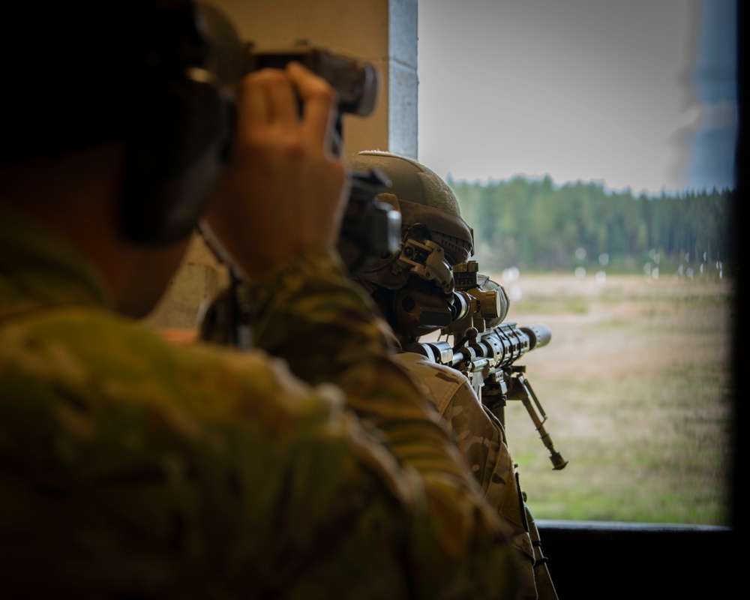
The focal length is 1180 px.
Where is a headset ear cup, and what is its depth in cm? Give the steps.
Location: (173, 160)
Edges: (148, 244), (196, 82)
Span in the image = sqrt((196 - 148)^2 + (244 - 82)^2) = 169 px
Real span: about 11.5 cm
Depth = focal length * real span / span in the image = 1180 * 11.5 / 169 = 80.3 cm
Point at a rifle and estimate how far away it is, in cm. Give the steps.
Location: (490, 350)
Edges: (454, 268), (557, 469)
Span in the image = sqrt((557 - 454)^2 + (469 - 268)^2) = 226 px
Real span: about 32.6 cm
Depth = focal length * real span / span in the image = 1180 * 32.6 / 226 = 170.2 cm
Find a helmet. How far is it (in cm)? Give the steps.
Location: (420, 247)
Edges: (408, 158), (424, 334)
Span in the image = sqrt((424 - 408)^2 + (334 - 158)^2) = 177 px
Real span: about 21.9 cm
Depth = focal length * real span / span in the image = 1180 * 21.9 / 177 = 146.0 cm
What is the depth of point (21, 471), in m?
0.755
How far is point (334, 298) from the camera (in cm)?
82.9
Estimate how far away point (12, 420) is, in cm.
75.2
